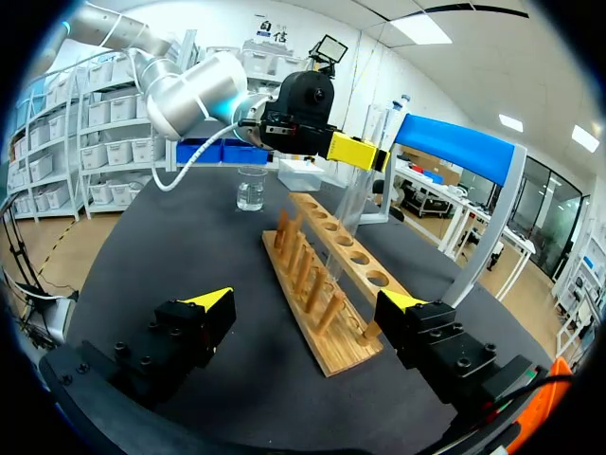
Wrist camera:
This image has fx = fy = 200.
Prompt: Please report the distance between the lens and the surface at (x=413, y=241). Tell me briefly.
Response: The camera is separated from the surface at (x=413, y=241) by 42.7 cm.

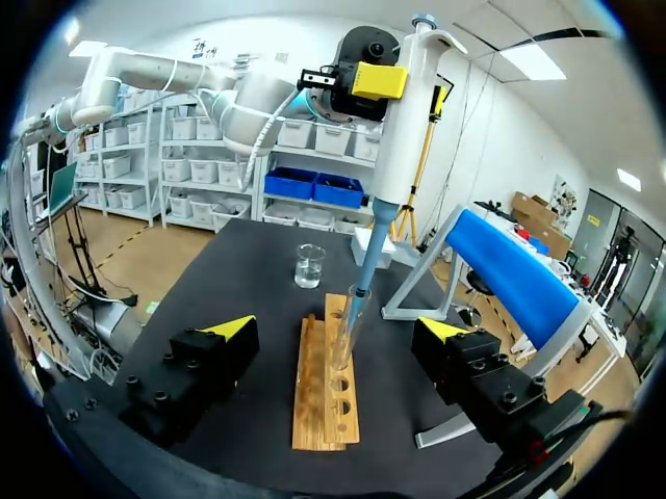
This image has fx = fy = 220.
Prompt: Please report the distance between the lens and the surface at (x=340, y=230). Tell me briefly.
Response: The camera is separated from the surface at (x=340, y=230) by 216.2 cm.

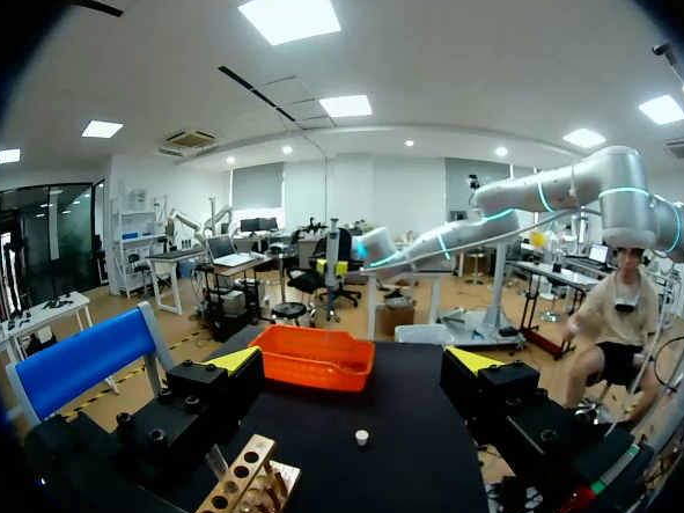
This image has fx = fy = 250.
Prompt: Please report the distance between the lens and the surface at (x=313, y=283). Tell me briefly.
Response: The camera is separated from the surface at (x=313, y=283) by 228.2 cm.

